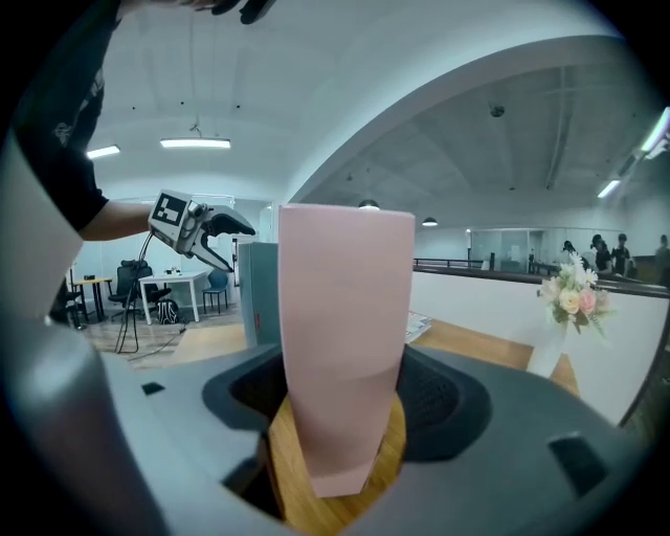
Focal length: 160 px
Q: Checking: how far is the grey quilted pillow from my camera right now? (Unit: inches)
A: Grey quilted pillow not found
Q: Where in the image do you see a pink box, and how far from the camera (in inches)?
A: <340, 315>, 2.6 inches
Q: Quick one: depth of point <325, 276>? (Unit: inches)
A: Roughly 2.5 inches
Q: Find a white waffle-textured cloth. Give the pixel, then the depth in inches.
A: White waffle-textured cloth not found
